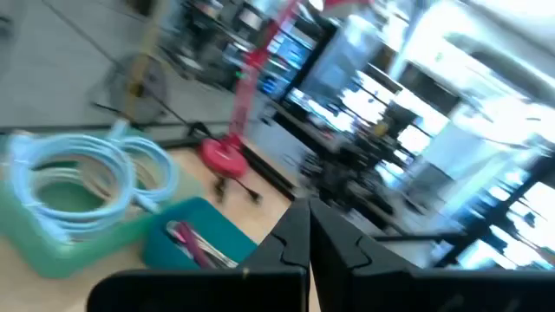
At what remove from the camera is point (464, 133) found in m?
3.896

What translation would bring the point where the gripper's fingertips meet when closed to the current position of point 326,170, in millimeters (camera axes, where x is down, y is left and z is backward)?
(9, -104, -577)

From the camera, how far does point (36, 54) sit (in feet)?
7.052

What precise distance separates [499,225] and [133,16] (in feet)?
17.323

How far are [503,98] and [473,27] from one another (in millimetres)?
1083

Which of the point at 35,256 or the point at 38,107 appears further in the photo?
the point at 38,107

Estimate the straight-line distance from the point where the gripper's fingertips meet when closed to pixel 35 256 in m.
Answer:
0.340

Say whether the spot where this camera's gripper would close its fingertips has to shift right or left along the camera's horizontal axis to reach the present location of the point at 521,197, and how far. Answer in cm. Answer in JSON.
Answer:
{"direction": "right", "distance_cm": 57.6}

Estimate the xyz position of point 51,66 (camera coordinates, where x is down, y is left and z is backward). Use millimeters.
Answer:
(-710, 1753, -2131)

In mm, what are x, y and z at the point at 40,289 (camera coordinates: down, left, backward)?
(139, 254, -294)

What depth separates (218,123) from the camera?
3160mm

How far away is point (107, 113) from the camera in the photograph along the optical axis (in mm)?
2090

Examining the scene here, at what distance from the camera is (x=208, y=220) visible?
1.576 feet

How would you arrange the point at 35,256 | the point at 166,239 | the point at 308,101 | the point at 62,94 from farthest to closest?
1. the point at 62,94
2. the point at 308,101
3. the point at 166,239
4. the point at 35,256

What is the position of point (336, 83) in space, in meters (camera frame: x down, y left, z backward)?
(-0.390, -0.296, -1.458)

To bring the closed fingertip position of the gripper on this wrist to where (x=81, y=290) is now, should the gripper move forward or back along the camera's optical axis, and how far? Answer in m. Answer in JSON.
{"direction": "forward", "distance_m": 0.207}

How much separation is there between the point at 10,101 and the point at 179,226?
1.879m

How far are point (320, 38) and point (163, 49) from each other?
3.339 meters

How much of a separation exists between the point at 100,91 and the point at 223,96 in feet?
6.599

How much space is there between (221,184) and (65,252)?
0.386 meters

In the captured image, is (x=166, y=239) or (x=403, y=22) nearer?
(x=166, y=239)

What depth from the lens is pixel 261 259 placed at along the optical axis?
2.44 inches

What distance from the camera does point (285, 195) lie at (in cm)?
86.6

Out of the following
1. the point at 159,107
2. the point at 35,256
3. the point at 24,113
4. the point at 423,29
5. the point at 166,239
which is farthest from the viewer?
the point at 423,29

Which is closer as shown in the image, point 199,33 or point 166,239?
point 166,239

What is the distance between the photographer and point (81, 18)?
123.83 inches

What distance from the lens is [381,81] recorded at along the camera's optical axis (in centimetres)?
413.7
